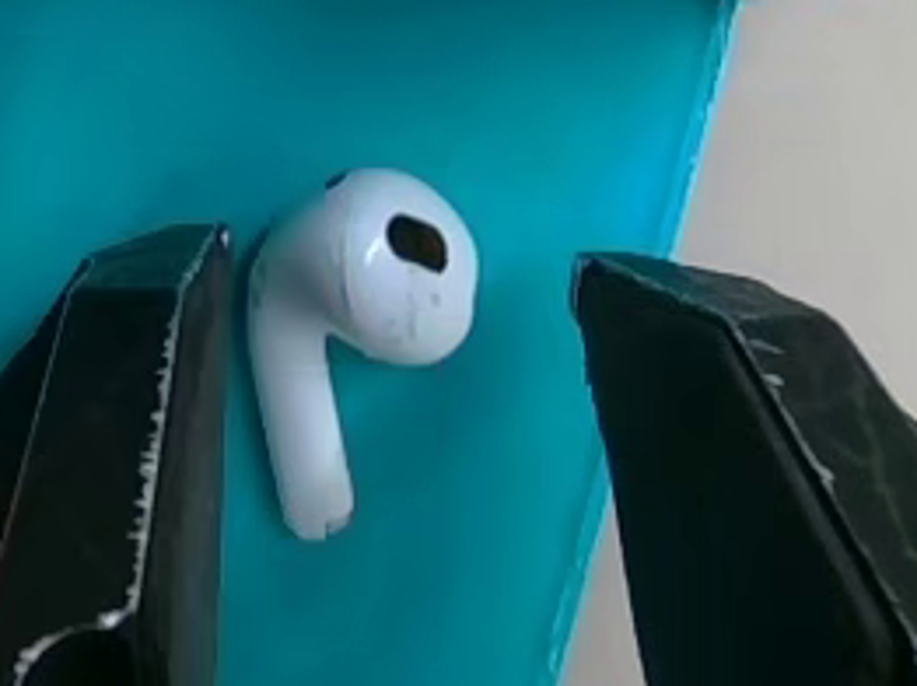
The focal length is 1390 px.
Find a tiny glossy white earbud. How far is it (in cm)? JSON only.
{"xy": [355, 306], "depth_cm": 10.2}
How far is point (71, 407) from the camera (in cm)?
7.3
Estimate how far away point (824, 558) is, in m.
0.07
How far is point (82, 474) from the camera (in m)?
0.07
